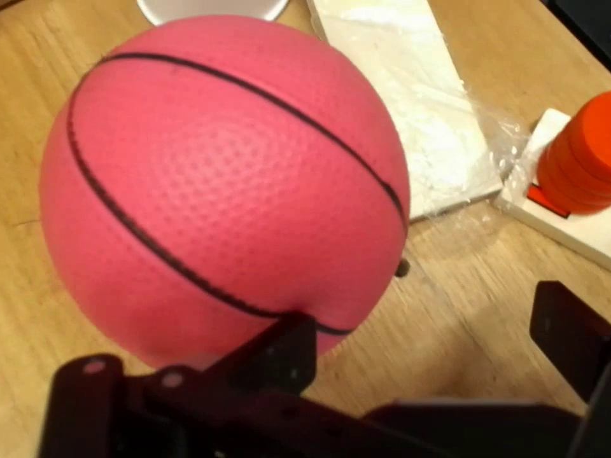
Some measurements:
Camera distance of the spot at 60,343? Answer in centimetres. 21.1
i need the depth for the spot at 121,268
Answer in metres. 0.121
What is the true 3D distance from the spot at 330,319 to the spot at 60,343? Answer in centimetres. 13.6
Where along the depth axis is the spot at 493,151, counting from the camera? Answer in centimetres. 21.0
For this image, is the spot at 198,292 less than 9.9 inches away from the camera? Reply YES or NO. YES
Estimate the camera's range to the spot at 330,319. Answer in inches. 5.7
